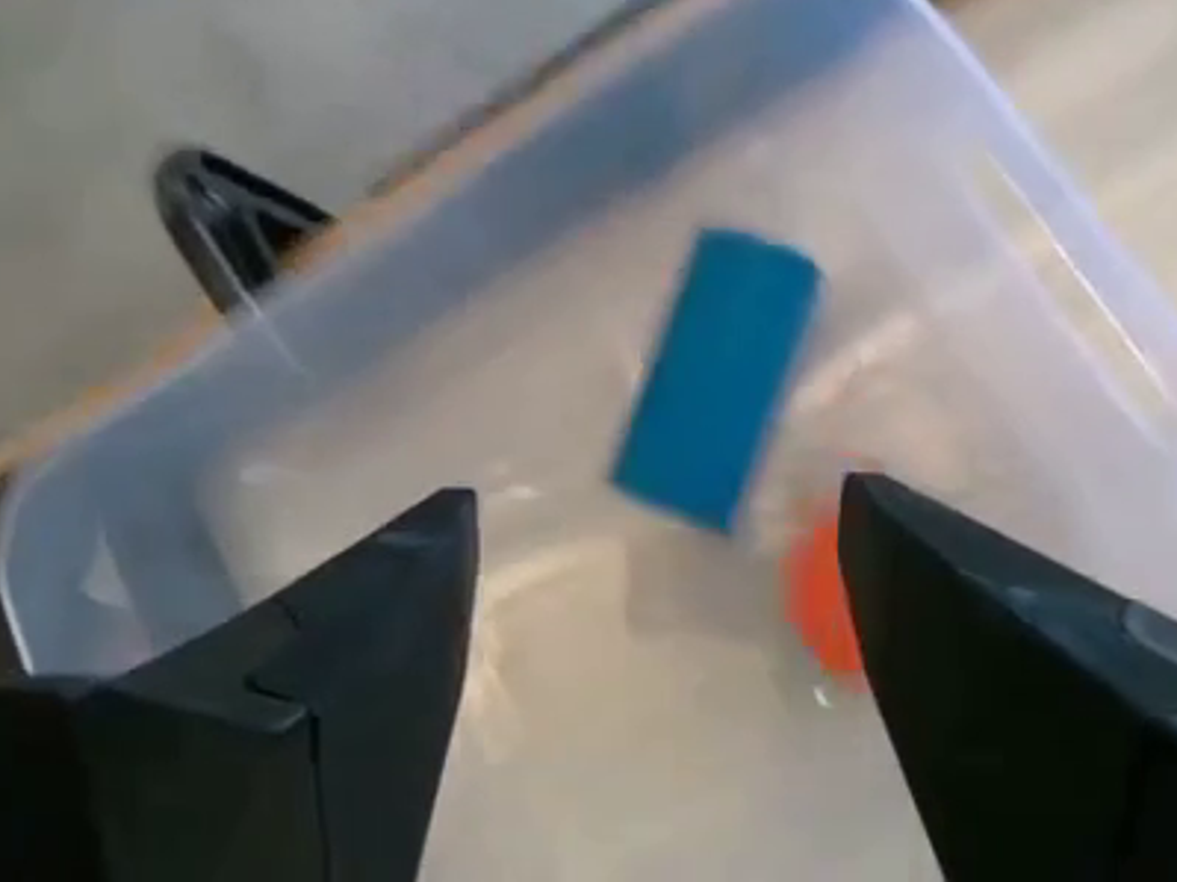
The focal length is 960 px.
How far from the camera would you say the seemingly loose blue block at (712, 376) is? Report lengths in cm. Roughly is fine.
approx. 21 cm
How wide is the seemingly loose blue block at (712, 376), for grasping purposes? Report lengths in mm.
approx. 30 mm
